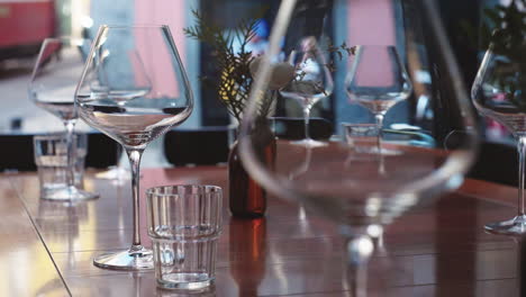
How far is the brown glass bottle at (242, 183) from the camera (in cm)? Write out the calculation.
Edges: (259, 124), (259, 217)
Actual span ≈ 10.4 cm
Span in pixels = 217 − 124 = 93 px
Focal length ≈ 1480 px
Depth = focal length × actual span ÷ span in pixels = 1480 × 10.4 ÷ 93 = 165.5 cm
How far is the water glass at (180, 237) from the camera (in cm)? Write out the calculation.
Edges: (184, 184), (184, 290)
Actual span ≈ 9.6 cm
Span in pixels = 290 − 184 = 106 px
Depth = focal length × actual span ÷ span in pixels = 1480 × 9.6 ÷ 106 = 134.0 cm
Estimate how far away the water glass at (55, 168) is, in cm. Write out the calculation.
Edges: (44, 134), (44, 197)
Actual span ≈ 8.3 cm
Span in pixels = 197 − 134 = 63 px
Depth = focal length × actual span ÷ span in pixels = 1480 × 8.3 ÷ 63 = 195.0 cm
